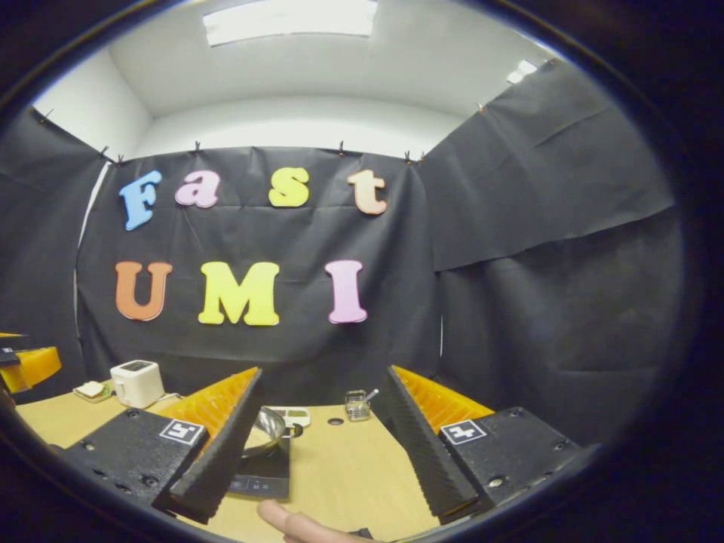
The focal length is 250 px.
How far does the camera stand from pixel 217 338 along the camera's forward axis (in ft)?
2.83

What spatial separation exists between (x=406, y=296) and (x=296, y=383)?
25.35 inches

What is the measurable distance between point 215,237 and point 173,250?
22.8 centimetres

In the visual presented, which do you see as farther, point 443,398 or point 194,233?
point 194,233

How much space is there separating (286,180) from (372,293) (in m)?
0.78

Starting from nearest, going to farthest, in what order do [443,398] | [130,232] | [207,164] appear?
[443,398] → [130,232] → [207,164]

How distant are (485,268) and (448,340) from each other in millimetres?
390

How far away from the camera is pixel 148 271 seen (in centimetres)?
80.2

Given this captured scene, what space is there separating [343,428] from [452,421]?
0.70 metres

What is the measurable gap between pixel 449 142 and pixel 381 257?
77.0cm

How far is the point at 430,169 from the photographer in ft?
3.89

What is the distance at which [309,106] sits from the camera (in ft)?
5.78

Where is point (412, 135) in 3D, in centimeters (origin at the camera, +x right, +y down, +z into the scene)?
(54.4, -147.4, 196.3)

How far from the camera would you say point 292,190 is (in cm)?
113.8

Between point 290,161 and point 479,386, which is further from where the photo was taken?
point 290,161

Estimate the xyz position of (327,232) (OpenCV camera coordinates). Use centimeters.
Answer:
(-15.5, -20.4, 110.2)

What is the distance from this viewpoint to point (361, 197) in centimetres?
118.7

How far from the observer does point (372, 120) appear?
189.5 centimetres

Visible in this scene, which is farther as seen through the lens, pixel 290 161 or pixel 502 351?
pixel 290 161

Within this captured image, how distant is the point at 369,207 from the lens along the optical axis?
1.18 m

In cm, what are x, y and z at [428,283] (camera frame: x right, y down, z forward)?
(31.2, 6.3, 109.8)

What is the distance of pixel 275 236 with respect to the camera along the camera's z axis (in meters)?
1.06

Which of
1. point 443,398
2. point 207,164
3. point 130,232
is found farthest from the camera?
point 207,164
